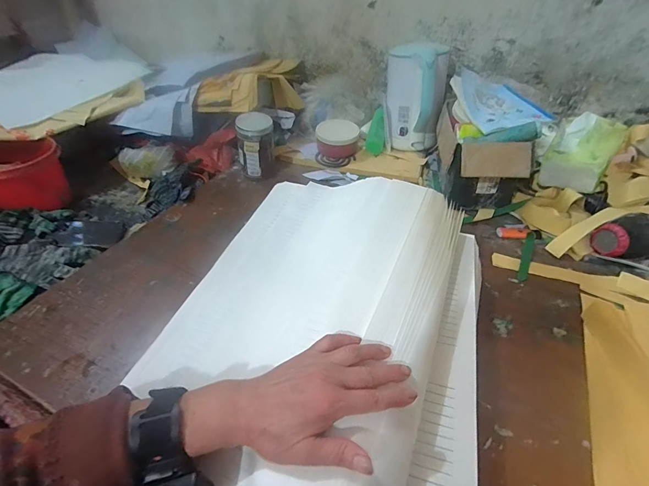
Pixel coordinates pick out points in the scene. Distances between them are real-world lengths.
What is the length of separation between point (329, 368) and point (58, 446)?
0.209 metres

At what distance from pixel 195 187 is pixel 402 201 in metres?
0.512

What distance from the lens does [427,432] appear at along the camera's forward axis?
1.106 feet

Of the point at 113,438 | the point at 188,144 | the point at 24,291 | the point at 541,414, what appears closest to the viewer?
the point at 113,438

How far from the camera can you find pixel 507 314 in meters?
0.555

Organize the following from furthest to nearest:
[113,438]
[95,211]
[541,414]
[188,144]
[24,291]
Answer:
[188,144] > [95,211] > [24,291] > [541,414] > [113,438]

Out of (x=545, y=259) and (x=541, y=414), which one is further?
(x=545, y=259)

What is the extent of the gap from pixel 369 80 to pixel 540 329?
2.722 feet

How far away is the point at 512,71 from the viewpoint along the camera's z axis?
0.861 metres

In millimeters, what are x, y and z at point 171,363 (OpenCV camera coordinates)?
(-167, 131, 368)

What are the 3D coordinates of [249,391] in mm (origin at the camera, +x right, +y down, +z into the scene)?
(-64, 128, 291)

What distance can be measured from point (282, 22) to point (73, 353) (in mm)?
1049

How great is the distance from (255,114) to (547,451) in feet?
2.541

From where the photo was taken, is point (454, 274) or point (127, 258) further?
point (127, 258)

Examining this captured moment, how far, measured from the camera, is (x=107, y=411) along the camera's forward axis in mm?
262

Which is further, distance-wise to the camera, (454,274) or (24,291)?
(24,291)

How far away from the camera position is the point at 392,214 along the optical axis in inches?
19.80

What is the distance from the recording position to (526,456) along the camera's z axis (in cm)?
39.7

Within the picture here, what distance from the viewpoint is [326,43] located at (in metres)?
1.031

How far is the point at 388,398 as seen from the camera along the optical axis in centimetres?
29.4

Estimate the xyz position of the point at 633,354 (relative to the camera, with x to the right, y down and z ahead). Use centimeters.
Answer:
(43.8, 15.9, 47.8)

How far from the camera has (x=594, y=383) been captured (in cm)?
46.9

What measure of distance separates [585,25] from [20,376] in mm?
1231
